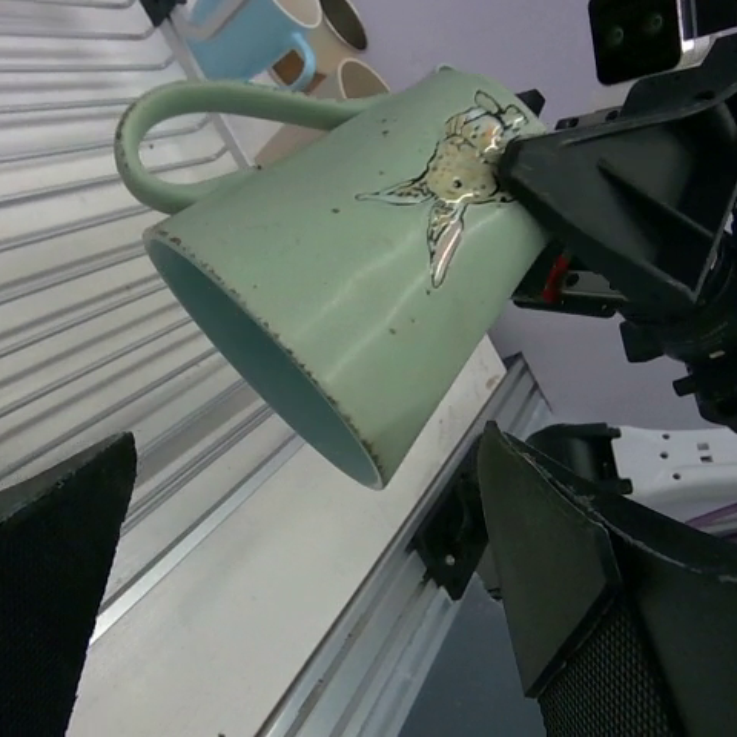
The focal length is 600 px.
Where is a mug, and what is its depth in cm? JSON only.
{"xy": [360, 277], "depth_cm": 15.1}
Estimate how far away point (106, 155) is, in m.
0.41
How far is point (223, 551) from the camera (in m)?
0.38
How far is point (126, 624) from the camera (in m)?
0.32
